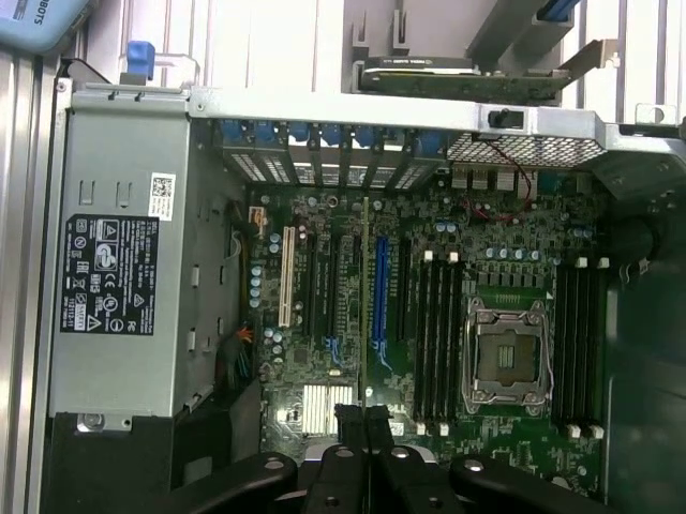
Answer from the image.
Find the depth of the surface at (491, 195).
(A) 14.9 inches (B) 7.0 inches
A
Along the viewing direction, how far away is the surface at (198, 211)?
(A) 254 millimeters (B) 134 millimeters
A
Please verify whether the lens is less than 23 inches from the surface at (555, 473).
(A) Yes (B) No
A
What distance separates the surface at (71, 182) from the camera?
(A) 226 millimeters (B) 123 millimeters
A
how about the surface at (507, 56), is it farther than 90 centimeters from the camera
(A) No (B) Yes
A
